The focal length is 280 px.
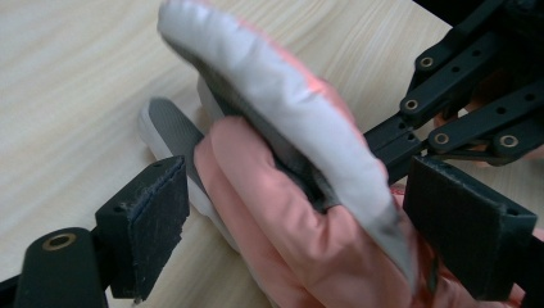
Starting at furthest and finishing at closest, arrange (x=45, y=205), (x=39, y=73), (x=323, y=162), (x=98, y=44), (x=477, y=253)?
(x=98, y=44) → (x=39, y=73) → (x=45, y=205) → (x=323, y=162) → (x=477, y=253)

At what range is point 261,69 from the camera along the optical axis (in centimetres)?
9.7

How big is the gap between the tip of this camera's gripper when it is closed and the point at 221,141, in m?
0.033

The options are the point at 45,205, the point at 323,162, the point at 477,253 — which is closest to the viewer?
the point at 477,253

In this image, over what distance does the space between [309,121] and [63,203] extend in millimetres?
122

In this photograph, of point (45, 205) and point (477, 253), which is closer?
point (477, 253)

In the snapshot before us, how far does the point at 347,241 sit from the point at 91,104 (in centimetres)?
15.6

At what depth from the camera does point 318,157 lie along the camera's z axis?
97mm

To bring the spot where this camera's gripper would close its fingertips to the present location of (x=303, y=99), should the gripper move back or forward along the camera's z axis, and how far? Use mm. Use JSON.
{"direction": "back", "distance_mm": 19}

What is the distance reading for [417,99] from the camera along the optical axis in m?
0.128

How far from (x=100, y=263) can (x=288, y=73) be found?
0.076 metres

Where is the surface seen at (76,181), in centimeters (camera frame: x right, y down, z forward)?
(-9.7, 1.4, 13.7)

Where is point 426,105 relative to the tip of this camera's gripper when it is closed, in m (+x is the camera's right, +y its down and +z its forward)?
(0.060, -0.029, 0.012)

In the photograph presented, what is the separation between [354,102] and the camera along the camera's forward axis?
0.729 ft

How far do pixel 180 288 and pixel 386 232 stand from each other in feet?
0.320

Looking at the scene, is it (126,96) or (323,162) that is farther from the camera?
(126,96)

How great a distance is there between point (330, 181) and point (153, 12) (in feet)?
0.620

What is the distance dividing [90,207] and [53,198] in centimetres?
1.7

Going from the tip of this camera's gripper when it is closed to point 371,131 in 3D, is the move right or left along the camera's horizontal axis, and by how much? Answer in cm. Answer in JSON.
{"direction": "right", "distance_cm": 3.8}

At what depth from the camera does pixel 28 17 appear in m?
0.172

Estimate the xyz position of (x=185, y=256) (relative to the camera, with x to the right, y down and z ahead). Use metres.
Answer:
(-0.042, 0.050, 0.135)

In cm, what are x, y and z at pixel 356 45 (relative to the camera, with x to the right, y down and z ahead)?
(7.8, -10.1, 25.7)

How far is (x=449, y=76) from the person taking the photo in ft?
0.409

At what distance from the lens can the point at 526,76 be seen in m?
0.121

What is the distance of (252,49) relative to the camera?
9.8cm

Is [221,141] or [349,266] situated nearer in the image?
[349,266]

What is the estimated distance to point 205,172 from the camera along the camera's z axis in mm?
128
